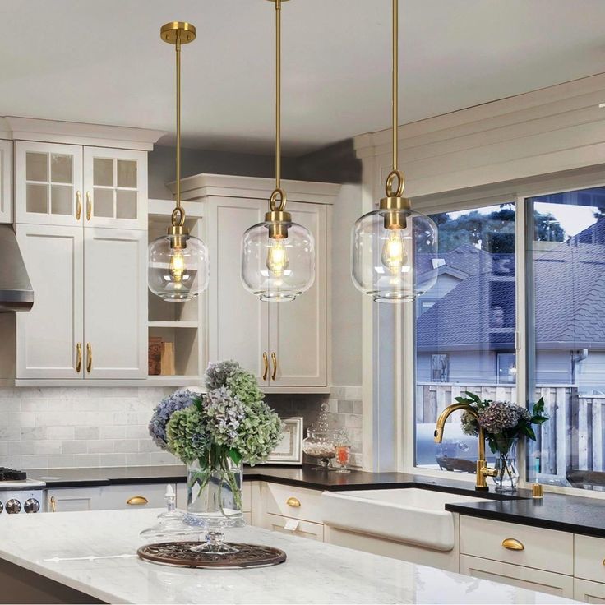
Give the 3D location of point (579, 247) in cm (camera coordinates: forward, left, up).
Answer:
(434, -123, 25)

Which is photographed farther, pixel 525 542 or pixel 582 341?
pixel 582 341

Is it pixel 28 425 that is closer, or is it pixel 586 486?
pixel 586 486

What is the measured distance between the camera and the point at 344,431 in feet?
17.4

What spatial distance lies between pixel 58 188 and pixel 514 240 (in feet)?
7.51

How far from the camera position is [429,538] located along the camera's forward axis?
3.93 meters

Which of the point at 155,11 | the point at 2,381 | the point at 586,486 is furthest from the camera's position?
the point at 2,381

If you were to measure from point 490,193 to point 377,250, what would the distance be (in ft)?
8.66

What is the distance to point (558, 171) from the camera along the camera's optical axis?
423 cm

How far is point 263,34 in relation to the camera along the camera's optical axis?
364 cm

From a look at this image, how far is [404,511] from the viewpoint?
160 inches

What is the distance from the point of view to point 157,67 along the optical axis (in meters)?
4.05

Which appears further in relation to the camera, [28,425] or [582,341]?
[28,425]

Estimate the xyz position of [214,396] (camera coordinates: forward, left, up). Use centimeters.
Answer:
(257, 23, -25)

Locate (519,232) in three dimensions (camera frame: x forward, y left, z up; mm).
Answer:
(4617, -1028, 333)

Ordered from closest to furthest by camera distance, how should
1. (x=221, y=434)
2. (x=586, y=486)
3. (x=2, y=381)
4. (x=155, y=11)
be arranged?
(x=221, y=434) < (x=155, y=11) < (x=586, y=486) < (x=2, y=381)

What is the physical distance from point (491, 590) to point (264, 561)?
0.61 meters

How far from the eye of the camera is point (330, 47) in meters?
3.78

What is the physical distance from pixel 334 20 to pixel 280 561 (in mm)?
1925

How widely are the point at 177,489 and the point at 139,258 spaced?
1214 millimetres

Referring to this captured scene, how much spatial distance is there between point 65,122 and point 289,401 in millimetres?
2103

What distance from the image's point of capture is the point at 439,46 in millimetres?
3760

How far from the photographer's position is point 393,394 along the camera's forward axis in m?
5.24
